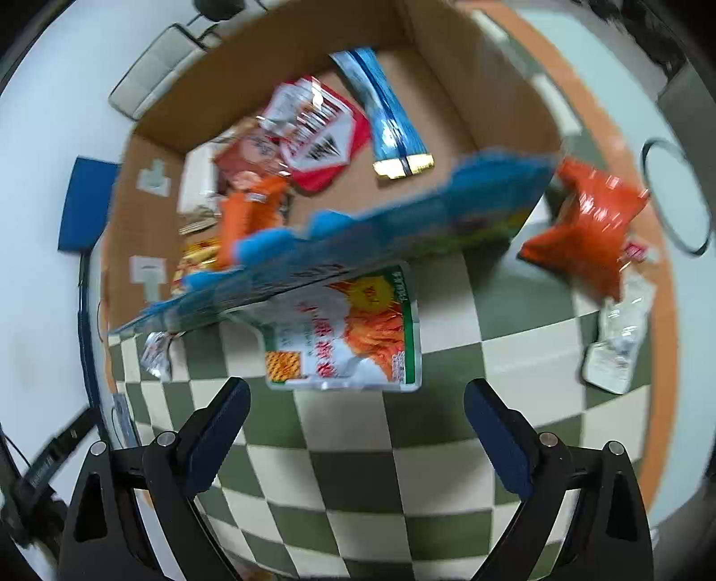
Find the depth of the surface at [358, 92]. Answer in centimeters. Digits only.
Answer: 19
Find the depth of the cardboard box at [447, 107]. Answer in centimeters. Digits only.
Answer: 18
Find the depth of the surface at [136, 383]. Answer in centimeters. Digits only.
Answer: 35
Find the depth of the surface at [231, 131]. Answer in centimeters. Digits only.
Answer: 25
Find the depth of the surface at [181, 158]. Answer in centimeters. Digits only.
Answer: 28
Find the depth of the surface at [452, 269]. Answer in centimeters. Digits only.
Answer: 19
